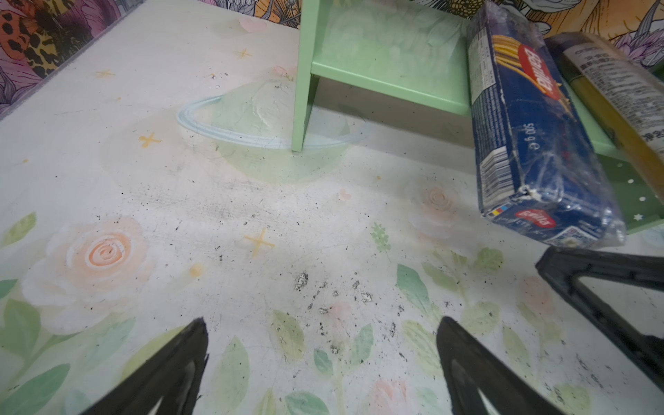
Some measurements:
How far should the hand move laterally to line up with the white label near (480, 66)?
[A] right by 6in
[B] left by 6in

[A] right by 6in

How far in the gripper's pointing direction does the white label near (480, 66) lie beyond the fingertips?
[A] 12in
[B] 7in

[B] 7in

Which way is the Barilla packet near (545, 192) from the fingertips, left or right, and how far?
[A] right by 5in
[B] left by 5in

[A] right by 5in

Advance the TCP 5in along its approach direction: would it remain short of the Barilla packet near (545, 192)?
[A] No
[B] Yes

[A] No

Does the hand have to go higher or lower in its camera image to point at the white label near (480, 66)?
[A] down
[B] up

[B] up

